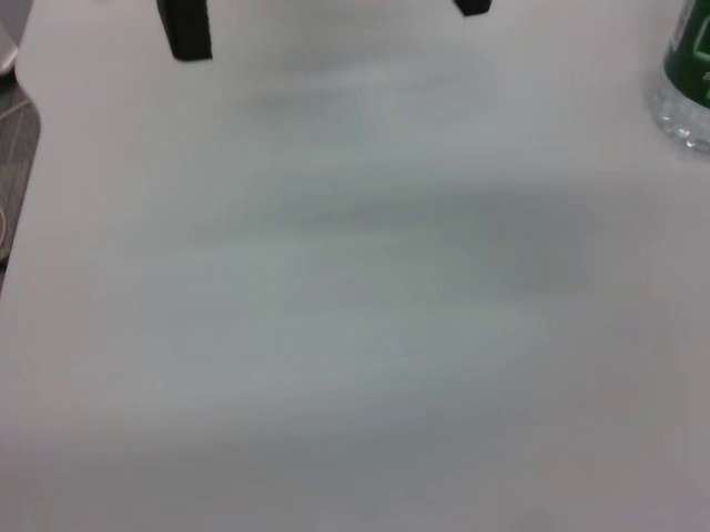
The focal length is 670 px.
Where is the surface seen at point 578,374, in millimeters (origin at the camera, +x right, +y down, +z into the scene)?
(80, 39, 249)

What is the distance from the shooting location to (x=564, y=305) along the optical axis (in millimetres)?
265

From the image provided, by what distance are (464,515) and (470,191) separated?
0.141m

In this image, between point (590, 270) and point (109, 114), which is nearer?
point (590, 270)

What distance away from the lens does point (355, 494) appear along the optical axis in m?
0.229

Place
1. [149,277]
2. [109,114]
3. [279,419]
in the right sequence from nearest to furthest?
1. [279,419]
2. [149,277]
3. [109,114]

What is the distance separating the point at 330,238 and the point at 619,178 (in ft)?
0.429

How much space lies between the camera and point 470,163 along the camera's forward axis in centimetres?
31.0

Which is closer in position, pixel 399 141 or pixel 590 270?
pixel 590 270

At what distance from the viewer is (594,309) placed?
0.264m

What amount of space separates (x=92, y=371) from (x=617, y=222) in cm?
22.2

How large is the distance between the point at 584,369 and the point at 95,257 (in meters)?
0.206

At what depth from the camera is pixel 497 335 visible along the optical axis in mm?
260

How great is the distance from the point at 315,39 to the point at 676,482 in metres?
0.274

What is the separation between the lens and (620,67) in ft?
1.115

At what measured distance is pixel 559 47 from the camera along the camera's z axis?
351 millimetres

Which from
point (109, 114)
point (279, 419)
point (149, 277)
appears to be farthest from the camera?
point (109, 114)

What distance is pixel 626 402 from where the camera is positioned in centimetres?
24.2

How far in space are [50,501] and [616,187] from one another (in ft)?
0.839

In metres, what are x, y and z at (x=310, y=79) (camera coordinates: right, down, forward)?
(-0.027, -0.098, 0.350)

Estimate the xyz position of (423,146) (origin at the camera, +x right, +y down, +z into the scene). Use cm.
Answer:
(2.9, -5.7, 31.8)

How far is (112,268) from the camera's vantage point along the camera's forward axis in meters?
0.289
